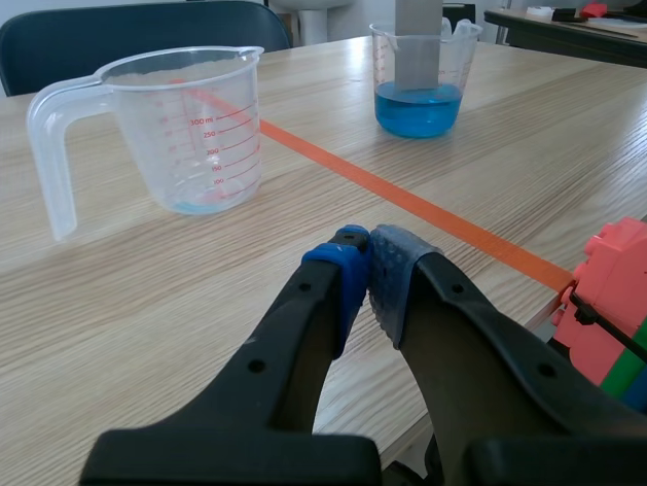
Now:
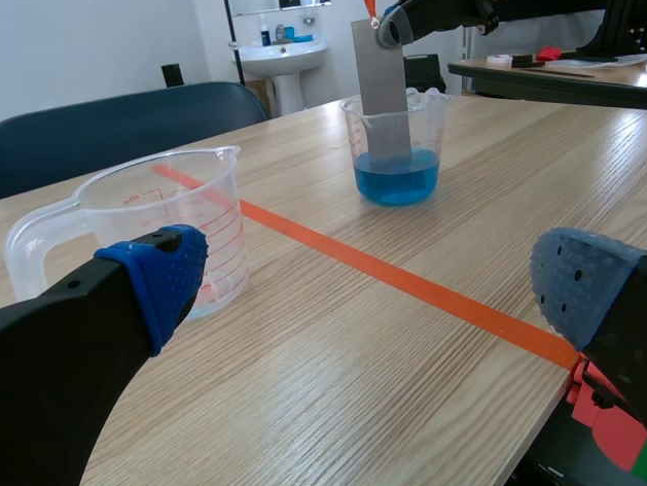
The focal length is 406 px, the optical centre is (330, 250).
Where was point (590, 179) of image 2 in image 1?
[613, 134]
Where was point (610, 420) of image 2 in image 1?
[589, 337]
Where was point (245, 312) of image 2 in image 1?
[254, 214]
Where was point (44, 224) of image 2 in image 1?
[66, 97]
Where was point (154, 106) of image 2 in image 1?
[175, 19]
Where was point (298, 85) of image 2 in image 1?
[325, 23]
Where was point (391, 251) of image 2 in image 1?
[402, 177]
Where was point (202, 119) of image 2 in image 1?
[223, 39]
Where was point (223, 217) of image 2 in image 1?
[240, 114]
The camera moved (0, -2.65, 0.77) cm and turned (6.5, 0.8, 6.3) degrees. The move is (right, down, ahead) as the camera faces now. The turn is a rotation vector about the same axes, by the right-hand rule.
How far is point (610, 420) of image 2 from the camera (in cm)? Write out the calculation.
In image 1: (589, 337)
Lens distortion: small
With the camera's turn undone = (589, 337) rotated by (-6.5, -0.8, -6.3) degrees = (599, 356)
Shift in y = 356 − 420 = -64 px
Pixels from centre = 356 − 250 = 106 px
Depth = (focal length × move down − pixels from centre × move ahead) ÷ shift = (406 × (-2.65) − 106 × 0.77) ÷ (-64) = (-1075.9 − 81.62) ÷ (-64) = -1157.52 ÷ (-64) = 18.1 cm
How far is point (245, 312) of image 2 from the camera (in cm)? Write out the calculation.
In image 1: (254, 214)
Lens distortion: small
With the camera's turn undone = (254, 214) rotated by (-6.5, -0.8, -6.3) degrees = (247, 269)
Shift in y = 269 − 312 = -43 px
Pixels from centre = 269 − 250 = 19 px
Depth = (focal length × move down − pixels from centre × move ahead) ÷ shift = (406 × (-2.65) − 19 × 0.77) ÷ (-43) = (-1075.9 − 14.63) ÷ (-43) = -1090.53 ÷ (-43) = 25.4 cm
